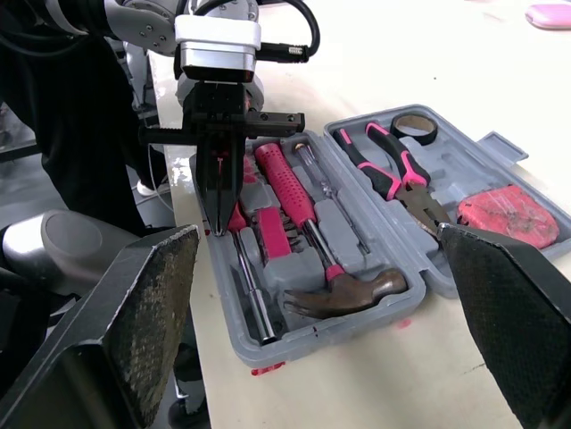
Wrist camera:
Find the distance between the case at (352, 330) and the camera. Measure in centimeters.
around 19.9 cm
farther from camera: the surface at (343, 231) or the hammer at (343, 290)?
the surface at (343, 231)
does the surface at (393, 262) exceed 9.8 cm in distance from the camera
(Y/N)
Y
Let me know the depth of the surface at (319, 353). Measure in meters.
around 0.203 m
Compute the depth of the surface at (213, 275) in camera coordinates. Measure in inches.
around 9.4 in
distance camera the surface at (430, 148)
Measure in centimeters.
around 31.8 cm
